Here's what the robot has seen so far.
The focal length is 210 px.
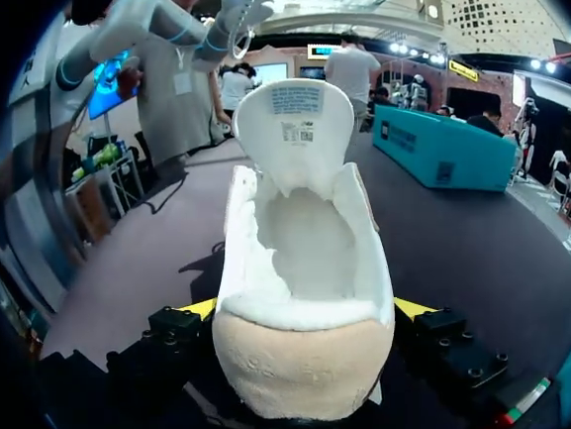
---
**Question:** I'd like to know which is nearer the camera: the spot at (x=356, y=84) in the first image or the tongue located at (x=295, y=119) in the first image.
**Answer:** The tongue located at (x=295, y=119) in the first image

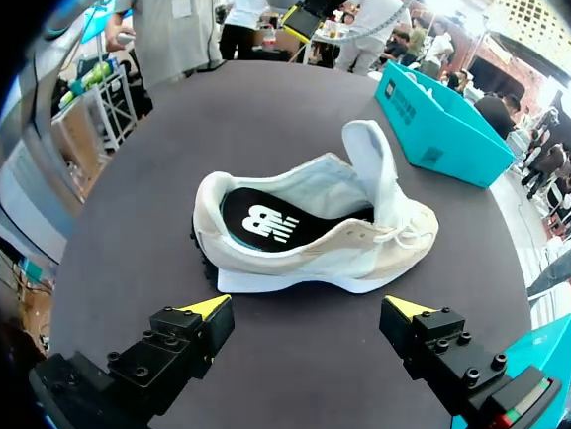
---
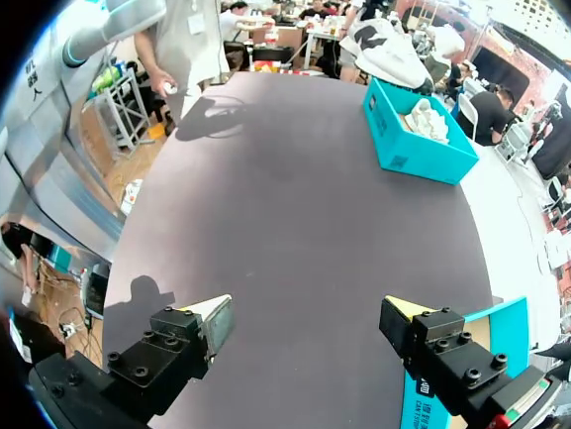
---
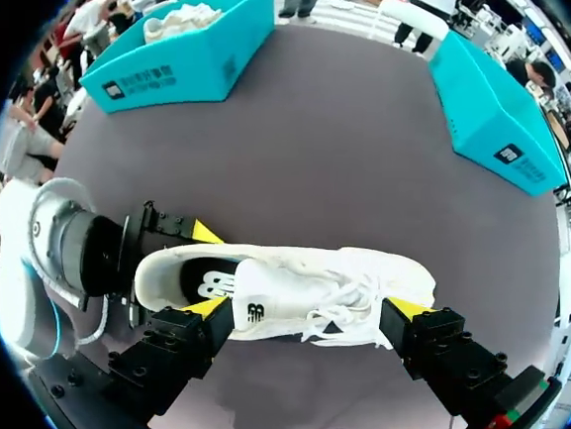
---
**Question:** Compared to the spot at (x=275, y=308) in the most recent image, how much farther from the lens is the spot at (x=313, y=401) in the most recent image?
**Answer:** Approx. 0.05 meters

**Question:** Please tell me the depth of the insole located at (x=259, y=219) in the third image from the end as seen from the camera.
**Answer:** Approx. 0.18 meters

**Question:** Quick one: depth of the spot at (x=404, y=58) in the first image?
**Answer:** Approx. 4.17 meters

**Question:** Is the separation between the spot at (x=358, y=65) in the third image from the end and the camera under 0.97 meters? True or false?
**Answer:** False

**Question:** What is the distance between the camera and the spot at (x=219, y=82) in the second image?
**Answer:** Approx. 0.53 meters

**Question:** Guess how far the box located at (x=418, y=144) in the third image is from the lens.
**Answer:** Approx. 0.42 meters

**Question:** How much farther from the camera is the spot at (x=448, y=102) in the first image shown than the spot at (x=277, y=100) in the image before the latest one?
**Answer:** 3.33 meters

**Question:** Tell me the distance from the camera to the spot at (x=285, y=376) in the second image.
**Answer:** Approx. 0.17 meters

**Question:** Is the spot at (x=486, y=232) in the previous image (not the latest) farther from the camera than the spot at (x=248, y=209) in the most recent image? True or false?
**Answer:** True

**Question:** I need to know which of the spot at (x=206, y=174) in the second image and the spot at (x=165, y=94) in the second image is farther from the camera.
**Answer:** The spot at (x=165, y=94) in the second image

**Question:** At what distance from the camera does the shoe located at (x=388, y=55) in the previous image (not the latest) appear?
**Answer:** Approx. 0.23 meters

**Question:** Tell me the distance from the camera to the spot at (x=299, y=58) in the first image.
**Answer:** Approx. 5.46 meters

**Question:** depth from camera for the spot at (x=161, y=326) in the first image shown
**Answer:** Approx. 0.06 meters

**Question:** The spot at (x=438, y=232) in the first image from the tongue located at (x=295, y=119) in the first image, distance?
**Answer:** Approx. 0.25 meters

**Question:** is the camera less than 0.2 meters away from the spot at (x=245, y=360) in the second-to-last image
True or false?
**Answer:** False

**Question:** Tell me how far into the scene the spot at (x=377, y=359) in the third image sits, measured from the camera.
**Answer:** Approx. 0.28 meters

